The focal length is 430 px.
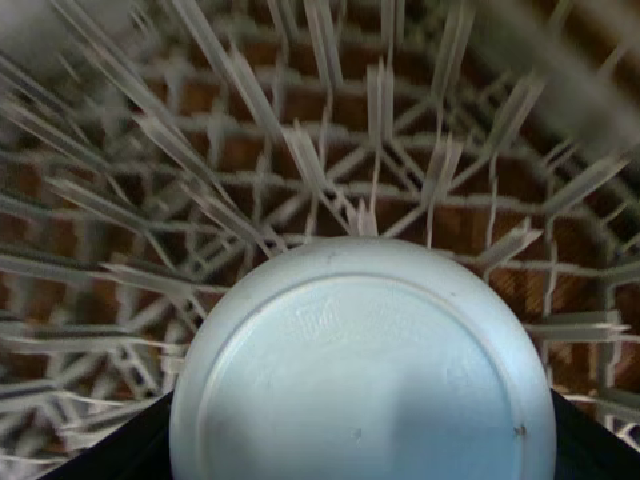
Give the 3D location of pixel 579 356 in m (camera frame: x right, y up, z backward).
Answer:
(0.159, -0.071, -0.250)

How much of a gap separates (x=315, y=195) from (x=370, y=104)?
7.1 centimetres

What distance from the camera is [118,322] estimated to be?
0.293 meters

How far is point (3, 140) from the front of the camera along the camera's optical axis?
0.331m

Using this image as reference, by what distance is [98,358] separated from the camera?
290mm

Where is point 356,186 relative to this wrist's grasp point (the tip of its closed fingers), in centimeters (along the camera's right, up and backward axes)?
(1.6, 7.0, -18.8)

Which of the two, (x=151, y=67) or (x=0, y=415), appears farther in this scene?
(x=151, y=67)

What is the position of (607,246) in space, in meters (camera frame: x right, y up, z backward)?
(0.181, -0.004, -0.255)

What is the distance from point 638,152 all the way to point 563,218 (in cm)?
5.5

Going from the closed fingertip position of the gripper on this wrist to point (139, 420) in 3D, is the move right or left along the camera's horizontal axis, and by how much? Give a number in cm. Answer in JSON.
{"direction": "left", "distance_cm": 4.2}

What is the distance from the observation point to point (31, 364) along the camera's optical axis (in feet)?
0.975

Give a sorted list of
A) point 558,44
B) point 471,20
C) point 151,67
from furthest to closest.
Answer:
point 151,67, point 471,20, point 558,44

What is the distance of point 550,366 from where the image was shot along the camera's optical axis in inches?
9.86

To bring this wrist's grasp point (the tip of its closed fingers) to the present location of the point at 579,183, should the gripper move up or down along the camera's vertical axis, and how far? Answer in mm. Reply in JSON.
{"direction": "up", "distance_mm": 65}

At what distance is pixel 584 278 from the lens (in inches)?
10.02

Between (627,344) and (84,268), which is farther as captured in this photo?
(84,268)

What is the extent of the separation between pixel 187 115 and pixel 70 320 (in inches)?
6.28

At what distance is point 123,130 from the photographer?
0.321m

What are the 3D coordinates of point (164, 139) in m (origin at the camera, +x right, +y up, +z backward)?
(-0.107, 0.070, -0.310)

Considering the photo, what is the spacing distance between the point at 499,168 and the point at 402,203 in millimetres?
68

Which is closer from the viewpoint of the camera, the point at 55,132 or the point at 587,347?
the point at 587,347

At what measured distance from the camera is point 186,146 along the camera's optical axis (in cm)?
30.7

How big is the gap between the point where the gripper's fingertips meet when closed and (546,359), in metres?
0.205

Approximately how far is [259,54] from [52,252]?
0.200 meters

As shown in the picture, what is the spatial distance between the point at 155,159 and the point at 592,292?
0.999ft

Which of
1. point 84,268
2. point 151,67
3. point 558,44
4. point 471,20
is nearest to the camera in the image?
point 558,44

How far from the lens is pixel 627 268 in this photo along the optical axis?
0.233 m
